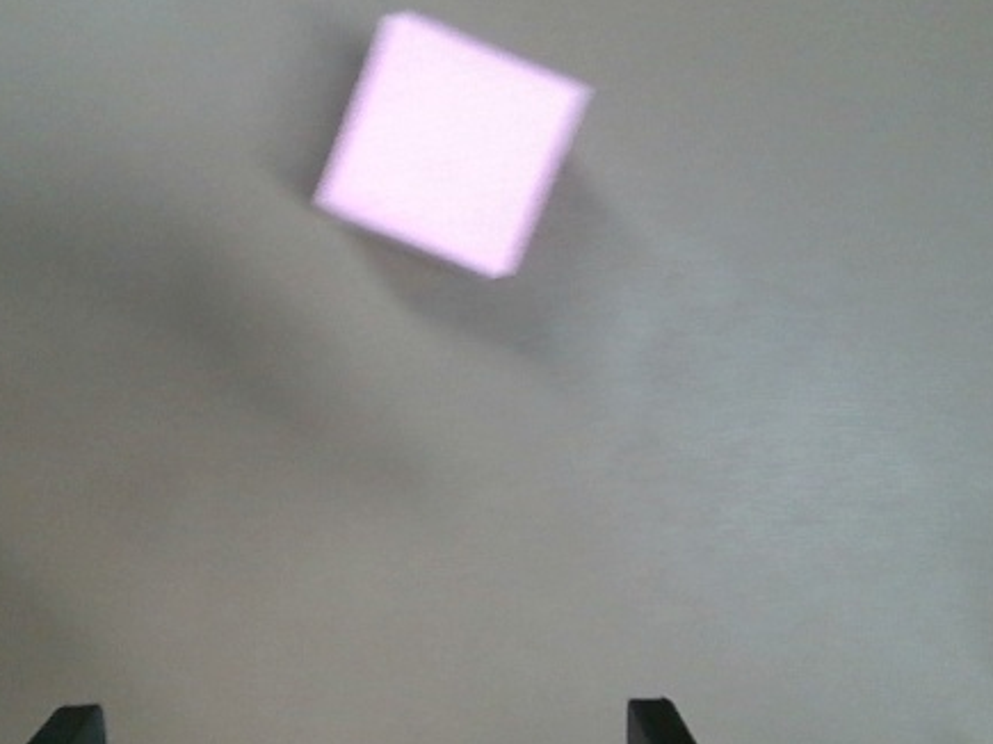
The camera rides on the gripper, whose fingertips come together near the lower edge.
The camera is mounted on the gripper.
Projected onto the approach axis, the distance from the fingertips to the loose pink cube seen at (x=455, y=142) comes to eleven centimetres.
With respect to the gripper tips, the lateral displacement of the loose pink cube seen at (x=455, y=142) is two centimetres to the right.
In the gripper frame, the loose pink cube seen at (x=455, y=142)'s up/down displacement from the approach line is twelve centimetres up.
